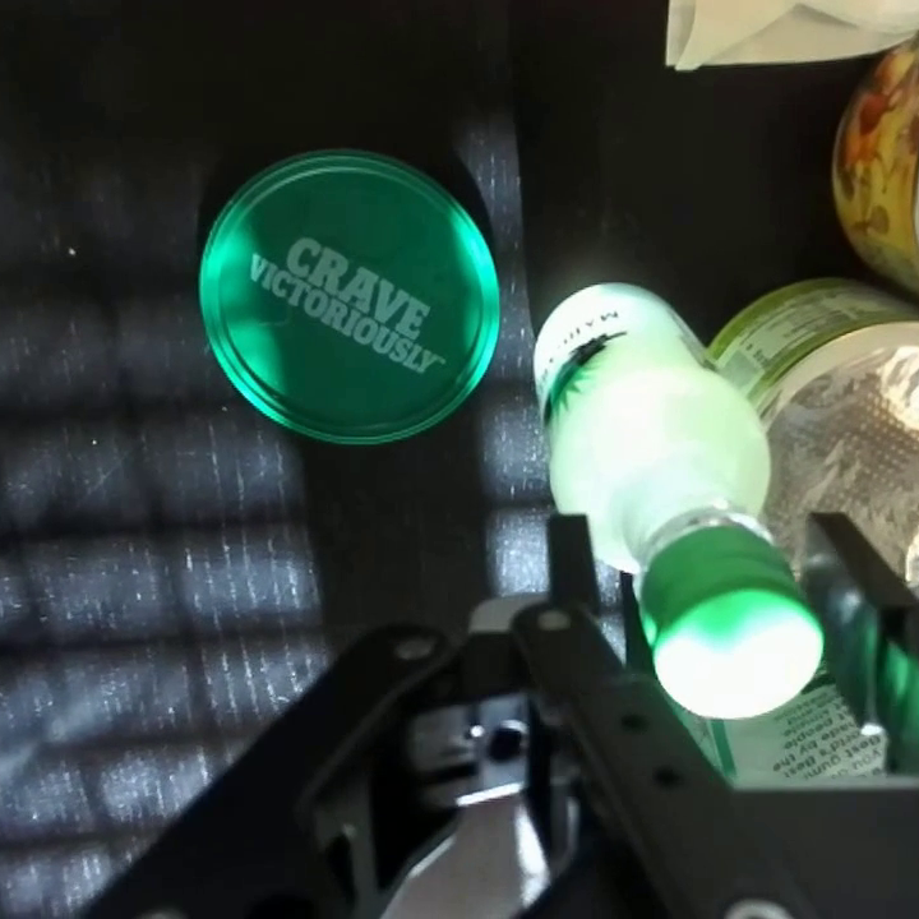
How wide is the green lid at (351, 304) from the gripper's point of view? Maybe 8.7 cm.
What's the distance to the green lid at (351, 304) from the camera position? 27.7 cm, roughly.
